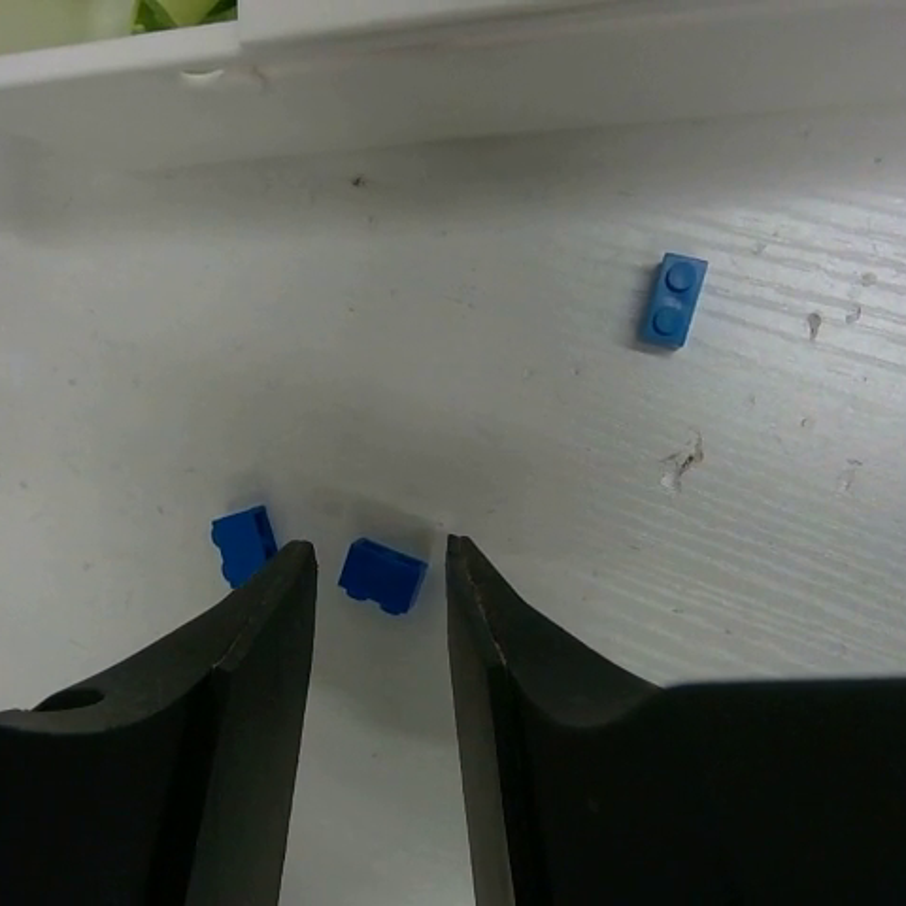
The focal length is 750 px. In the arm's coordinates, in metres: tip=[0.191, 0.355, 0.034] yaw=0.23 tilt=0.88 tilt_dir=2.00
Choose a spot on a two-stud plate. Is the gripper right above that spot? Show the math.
Two-stud plate: pixel (671, 302)
Spot straight below the gripper: (386, 551)
Gap right in the picture ≈ 0.056 m
Gap up in the picture ≈ 0.046 m
Picture right, in the arm's axes = (cos(yaw), sin(yaw)) = (cos(0.23), sin(0.23)) = (0.974, 0.228)
Picture up, in the arm's axes = (-sin(yaw), cos(yaw)) = (-0.228, 0.974)
Move = gap right × picture right + gap up × picture up = 0.056 × (0.974, 0.228) + 0.046 × (-0.228, 0.974) = (0.044, 0.058) m
Target = tip + move = (0.191, 0.355) + (0.044, 0.058) = (0.235, 0.413) m
Length of the move = √(0.044² + 0.058²) = 0.073 m
Lined up (within 0.02 m)? 0.073 ≥ 0.02, so no
